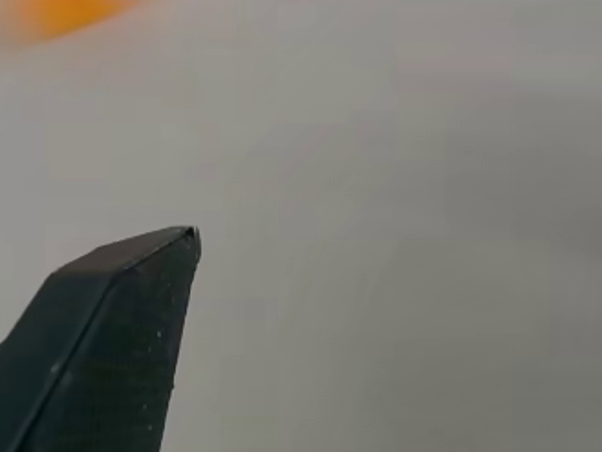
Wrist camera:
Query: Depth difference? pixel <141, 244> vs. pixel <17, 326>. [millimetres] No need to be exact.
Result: 22 millimetres
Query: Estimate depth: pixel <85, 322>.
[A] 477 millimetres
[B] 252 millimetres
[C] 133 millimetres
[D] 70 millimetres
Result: [D] 70 millimetres
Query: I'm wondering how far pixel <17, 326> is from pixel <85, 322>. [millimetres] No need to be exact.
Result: 6 millimetres
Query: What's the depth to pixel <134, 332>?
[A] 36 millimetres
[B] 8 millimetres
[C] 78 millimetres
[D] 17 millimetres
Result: [C] 78 millimetres
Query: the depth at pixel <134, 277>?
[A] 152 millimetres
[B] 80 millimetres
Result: [B] 80 millimetres
